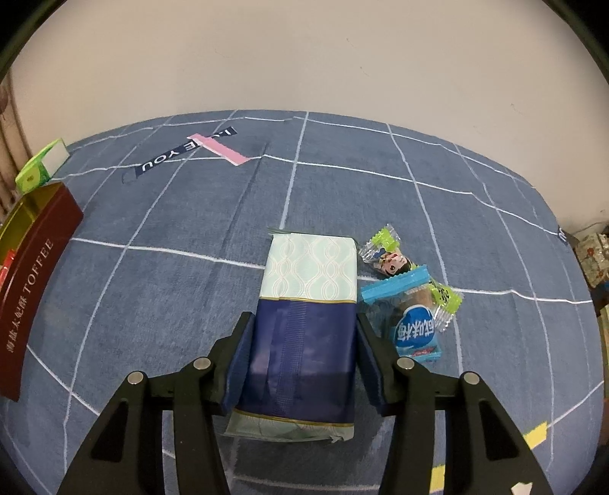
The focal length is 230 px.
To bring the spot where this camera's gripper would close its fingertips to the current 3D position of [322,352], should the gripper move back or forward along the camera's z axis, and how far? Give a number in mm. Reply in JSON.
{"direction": "back", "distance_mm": 31}

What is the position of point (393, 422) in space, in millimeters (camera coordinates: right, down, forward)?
(47, 85, 95)

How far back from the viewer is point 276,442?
0.09 m

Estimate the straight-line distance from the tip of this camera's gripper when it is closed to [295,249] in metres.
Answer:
0.04

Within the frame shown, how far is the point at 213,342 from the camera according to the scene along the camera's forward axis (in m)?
0.12

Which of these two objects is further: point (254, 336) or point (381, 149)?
point (381, 149)

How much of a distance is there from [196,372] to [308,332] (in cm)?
5.4

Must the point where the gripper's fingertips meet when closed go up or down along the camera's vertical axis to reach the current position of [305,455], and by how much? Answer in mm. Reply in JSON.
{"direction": "down", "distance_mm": 59}

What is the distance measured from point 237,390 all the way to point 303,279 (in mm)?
66

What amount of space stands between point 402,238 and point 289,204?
0.09 meters

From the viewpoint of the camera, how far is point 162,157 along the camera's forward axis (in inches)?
9.14

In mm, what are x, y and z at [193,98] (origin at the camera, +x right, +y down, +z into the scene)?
(-191, -279, 306)

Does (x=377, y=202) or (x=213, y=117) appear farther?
(x=213, y=117)

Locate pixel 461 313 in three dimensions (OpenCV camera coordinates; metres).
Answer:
(0.110, 0.038, 0.133)

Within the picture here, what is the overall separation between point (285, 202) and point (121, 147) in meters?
0.32

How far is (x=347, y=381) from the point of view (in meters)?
0.09

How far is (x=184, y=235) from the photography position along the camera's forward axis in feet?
0.53

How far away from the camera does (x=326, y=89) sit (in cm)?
28.8

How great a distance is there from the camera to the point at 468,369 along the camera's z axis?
0.11m

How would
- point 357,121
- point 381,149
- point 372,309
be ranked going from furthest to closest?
point 357,121 → point 381,149 → point 372,309

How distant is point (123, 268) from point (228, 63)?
33.7 centimetres

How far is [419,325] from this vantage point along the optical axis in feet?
0.34

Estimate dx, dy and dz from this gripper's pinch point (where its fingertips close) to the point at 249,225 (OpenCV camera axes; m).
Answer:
(-0.041, -0.061, 0.040)

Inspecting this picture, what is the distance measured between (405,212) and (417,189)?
4.6cm

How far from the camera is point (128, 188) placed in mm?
198

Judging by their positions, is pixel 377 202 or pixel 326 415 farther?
pixel 377 202

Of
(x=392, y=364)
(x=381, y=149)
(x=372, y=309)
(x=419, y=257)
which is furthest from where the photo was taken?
(x=381, y=149)
